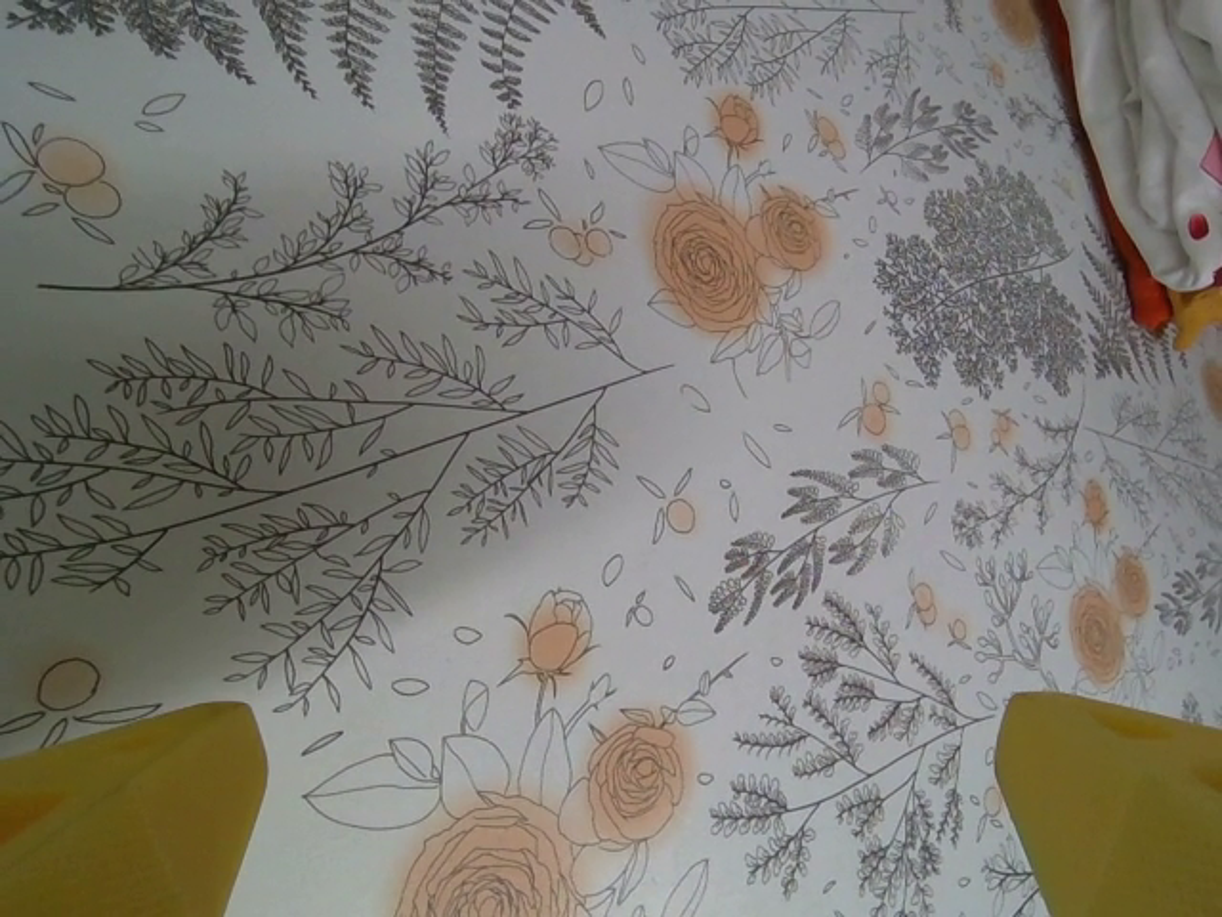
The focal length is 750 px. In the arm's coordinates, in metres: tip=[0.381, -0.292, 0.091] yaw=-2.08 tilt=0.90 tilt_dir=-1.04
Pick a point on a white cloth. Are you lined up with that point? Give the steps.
White cloth: pixel (1148, 56)
Where the gripper would land if lowered straight down: (441, 714)
Error right in the picture ~ 0.303 m
Error up in the picture ~ 0.282 m
Picture right, in the arm's axes = (cos(yaw), sin(yaw)) = (cos(-2.08), sin(-2.08)) = (-0.487, -0.873)
Picture up, in the arm's axes = (-sin(yaw), cos(yaw)) = (0.873, -0.487)
Move = error right * picture right + error up * picture up = 0.303 * (-0.487, -0.873) + 0.282 * (0.873, -0.487) = (0.099, -0.402) m
New position = tip + move = (0.381, -0.292) + (0.099, -0.402) = (0.480, -0.694) m
Distance to move = sqrt(0.099**2 + (-0.402)**2) = 0.414 m
Lined up (within 0.02 m)? 0.414 >= 0.02, so no
